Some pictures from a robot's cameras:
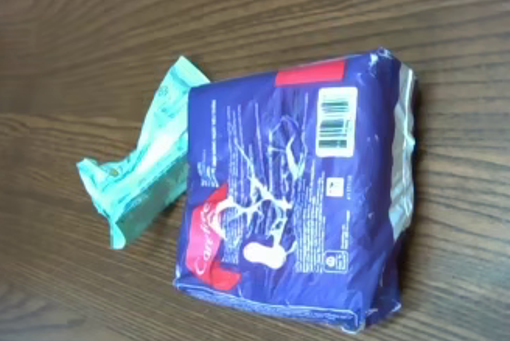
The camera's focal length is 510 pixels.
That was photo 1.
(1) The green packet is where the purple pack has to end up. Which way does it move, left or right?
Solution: left
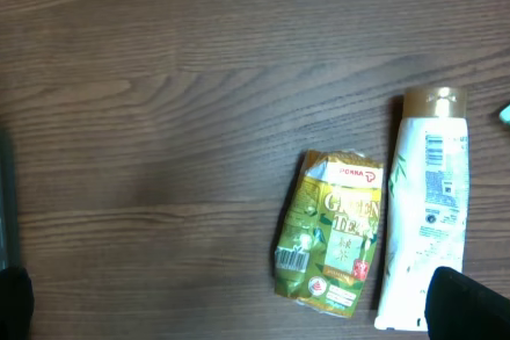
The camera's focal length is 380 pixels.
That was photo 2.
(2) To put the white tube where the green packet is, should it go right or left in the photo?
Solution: left
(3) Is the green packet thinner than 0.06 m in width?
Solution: no
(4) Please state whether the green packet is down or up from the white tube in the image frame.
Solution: down
